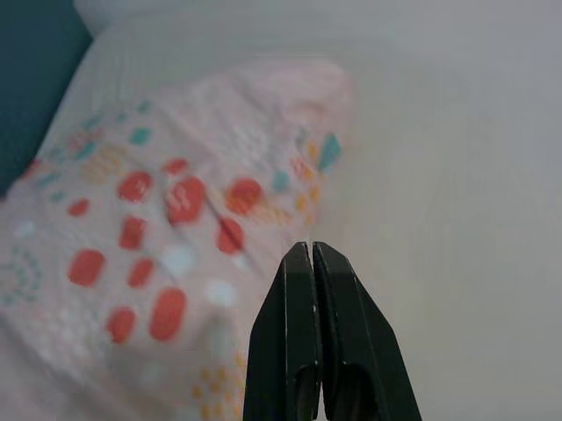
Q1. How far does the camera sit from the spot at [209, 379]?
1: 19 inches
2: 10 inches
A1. 2

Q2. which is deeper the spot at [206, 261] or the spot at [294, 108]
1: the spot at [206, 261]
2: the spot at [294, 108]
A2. 2

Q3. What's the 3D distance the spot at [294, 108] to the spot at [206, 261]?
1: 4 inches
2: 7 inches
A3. 2

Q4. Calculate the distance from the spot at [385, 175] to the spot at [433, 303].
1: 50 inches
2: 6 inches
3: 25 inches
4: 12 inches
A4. 2

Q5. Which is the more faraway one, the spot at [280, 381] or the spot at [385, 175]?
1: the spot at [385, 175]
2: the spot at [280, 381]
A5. 1

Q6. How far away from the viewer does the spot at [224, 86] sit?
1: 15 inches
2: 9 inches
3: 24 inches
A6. 1

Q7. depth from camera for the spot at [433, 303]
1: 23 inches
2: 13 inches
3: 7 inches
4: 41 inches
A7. 2

